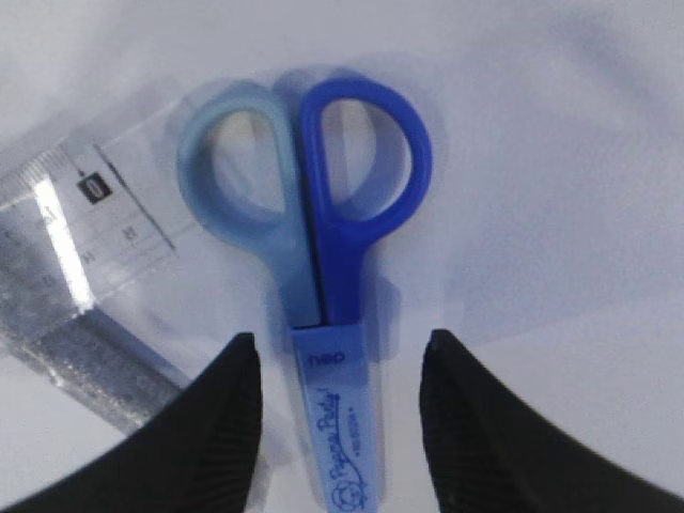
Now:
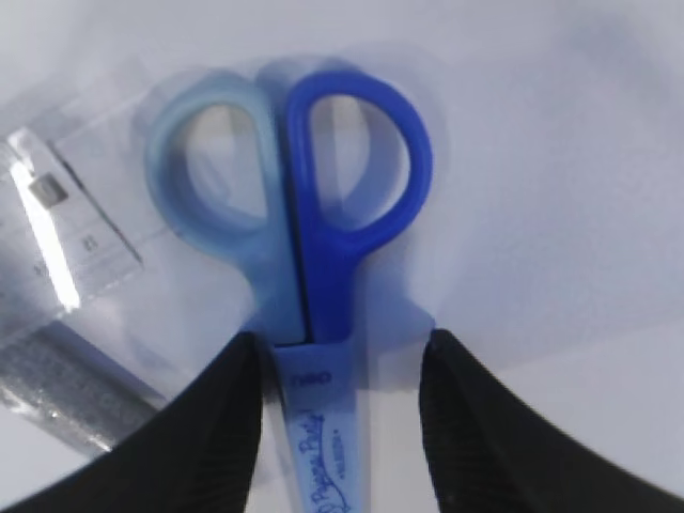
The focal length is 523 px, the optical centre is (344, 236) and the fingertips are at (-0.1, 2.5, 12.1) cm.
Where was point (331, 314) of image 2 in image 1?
[343, 298]
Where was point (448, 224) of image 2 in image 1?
[449, 215]
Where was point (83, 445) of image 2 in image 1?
[122, 421]
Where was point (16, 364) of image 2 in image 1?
[63, 347]
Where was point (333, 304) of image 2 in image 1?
[345, 288]
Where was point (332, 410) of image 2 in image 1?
[347, 389]
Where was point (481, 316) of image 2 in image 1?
[483, 300]
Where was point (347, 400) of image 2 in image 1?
[360, 379]
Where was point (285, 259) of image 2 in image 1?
[302, 249]
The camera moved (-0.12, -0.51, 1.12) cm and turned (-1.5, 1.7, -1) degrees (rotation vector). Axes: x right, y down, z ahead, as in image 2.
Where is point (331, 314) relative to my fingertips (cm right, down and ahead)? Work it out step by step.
In image 1: (343, 298)
Lens distortion: small
With the camera's turn undone = (343, 298) rotated by (1.5, -1.7, 1) degrees = (327, 284)
Disparity in y = 284 - 314 = -30 px
Pixels from centre = 284 - 236 = 48 px
Depth = (focal length * move down - pixels from centre * move ahead) / disparity = (523 * (-0.51) - 48 * 1.12) / (-30) = (-266.73 - 53.76) / (-30) = -320.49 / (-30) = 10.7 cm
Right of the camera = (x - centre x) * depth / focal length = (331 - 344) * 10.7 / 523 = -0.3 cm
Down from the camera = (y - centre y) * depth / focal length = (314 - 236) * 10.7 / 523 = 1.6 cm
Offset = (right, down, depth) - fingertips = (-0.3, 1.6, 10.7) - (-0.1, 2.5, 12.1) = (-0.2, -0.9, -1.4) cm
Is that point where the fingertips would close? maybe
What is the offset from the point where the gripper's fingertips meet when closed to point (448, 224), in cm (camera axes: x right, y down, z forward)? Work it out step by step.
In image 1: (449, 215)
Lens distortion: small
With the camera's turn undone = (449, 215) rotated by (1.5, -1.7, 1) degrees = (434, 203)
Disparity in y = 203 - 224 = -21 px
Pixels from centre = 203 - 236 = -33 px
Depth = (focal length * move down - pixels from centre * move ahead) / disparity = (523 * (-0.51) - (-33) * 1.12) / (-21) = (-266.73 - (-36.96)) / (-21) = -229.77 / (-21) = 10.9 cm
Right of the camera = (x - centre x) * depth / focal length = (448 - 344) * 10.9 / 523 = 2.2 cm
Down from the camera = (y - centre y) * depth / focal length = (224 - 236) * 10.9 / 523 = -0.3 cm
Offset = (right, down, depth) - fingertips = (2.2, -0.3, 10.9) - (-0.1, 2.5, 12.1) = (2.3, -2.8, -1.2) cm
Is that point where the fingertips would close? no
